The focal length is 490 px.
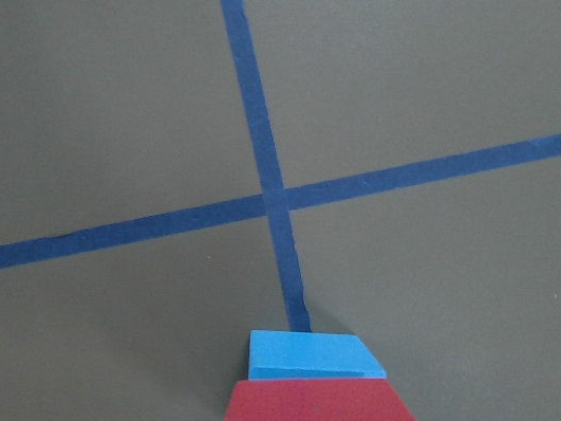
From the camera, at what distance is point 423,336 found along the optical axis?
8.87 inches

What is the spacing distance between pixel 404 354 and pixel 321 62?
0.453 feet

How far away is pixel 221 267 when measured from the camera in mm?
219

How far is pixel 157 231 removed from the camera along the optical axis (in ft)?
0.714

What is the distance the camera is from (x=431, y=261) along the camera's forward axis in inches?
8.86

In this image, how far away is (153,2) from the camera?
216mm

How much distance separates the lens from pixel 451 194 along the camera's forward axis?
22.5 centimetres

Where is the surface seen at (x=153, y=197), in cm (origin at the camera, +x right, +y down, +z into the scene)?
(-5.6, -0.6, 21.7)

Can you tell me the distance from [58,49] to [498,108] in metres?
0.198

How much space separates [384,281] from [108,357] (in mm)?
128

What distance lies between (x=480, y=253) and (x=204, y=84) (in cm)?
14.7

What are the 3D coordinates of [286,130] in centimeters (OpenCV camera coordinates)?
(0.3, -3.6, 22.0)

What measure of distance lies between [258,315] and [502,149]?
135mm

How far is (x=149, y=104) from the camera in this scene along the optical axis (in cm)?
21.7

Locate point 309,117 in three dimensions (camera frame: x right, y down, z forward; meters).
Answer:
(0.013, -0.041, 0.221)

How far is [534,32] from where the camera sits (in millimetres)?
227

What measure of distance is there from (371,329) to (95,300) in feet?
0.409

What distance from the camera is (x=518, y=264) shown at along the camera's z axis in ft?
0.747
